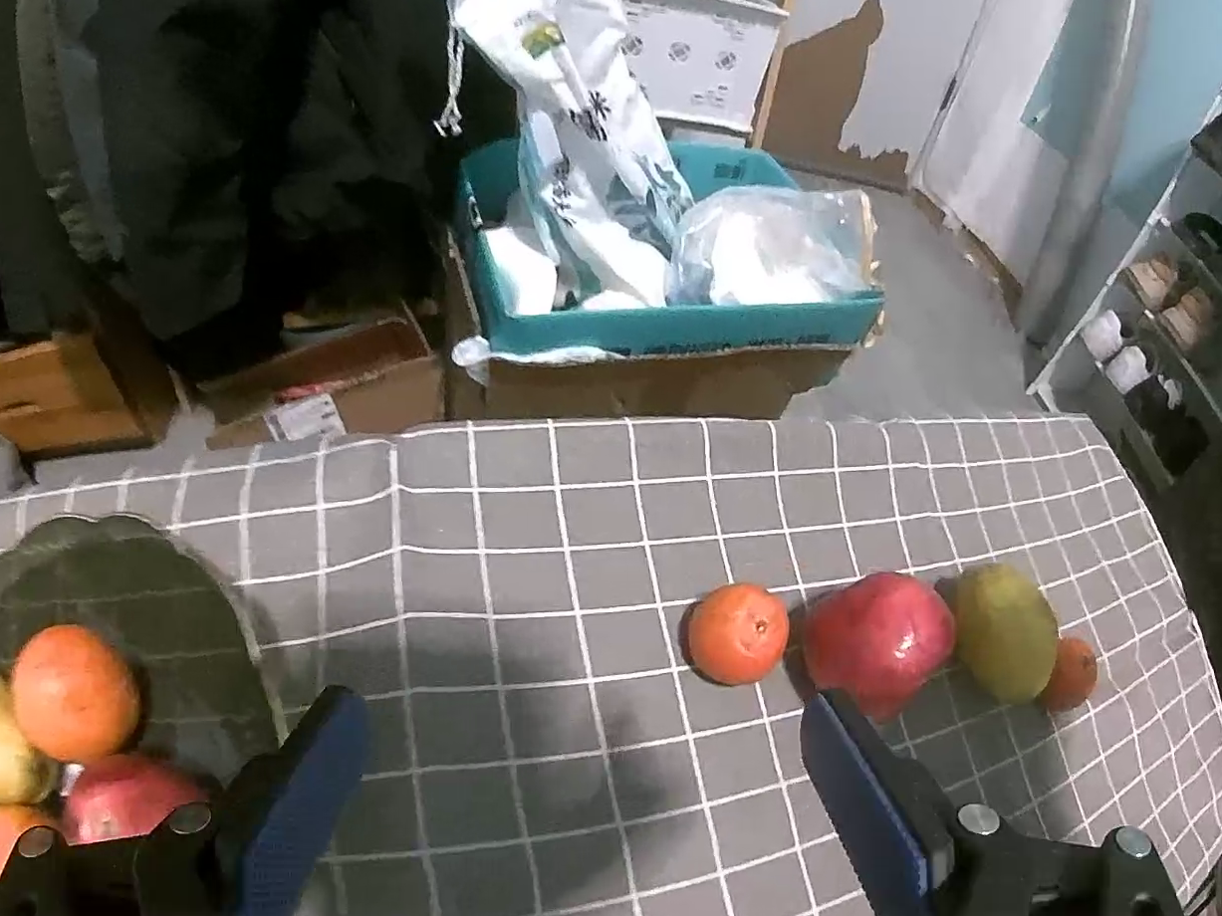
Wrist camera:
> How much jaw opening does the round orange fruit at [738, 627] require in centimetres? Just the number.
4.5
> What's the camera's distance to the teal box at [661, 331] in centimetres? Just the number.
44.8
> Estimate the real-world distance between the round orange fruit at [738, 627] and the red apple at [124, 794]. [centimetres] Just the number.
26.0
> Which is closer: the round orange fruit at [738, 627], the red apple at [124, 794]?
red apple
